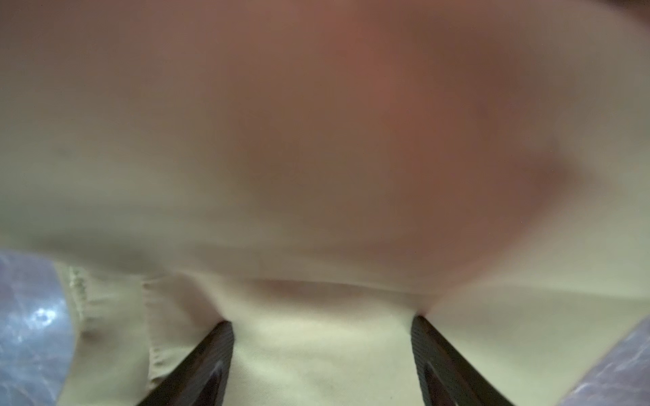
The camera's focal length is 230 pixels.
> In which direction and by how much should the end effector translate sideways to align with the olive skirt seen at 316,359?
0.3cm to the left
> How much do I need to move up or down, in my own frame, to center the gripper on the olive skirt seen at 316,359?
2.0cm down
